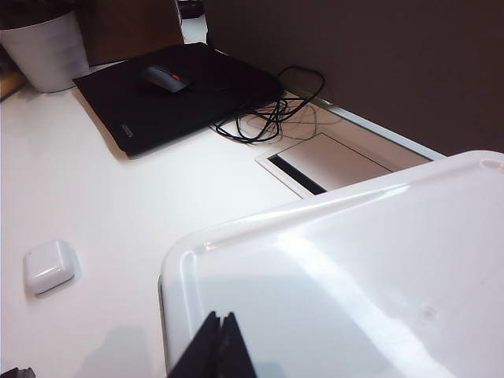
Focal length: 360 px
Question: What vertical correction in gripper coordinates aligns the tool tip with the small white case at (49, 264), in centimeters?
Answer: 16.3 cm down.

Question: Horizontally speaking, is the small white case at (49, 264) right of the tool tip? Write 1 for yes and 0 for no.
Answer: 0

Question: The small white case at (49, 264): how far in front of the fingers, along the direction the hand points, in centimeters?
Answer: 19.1 cm.

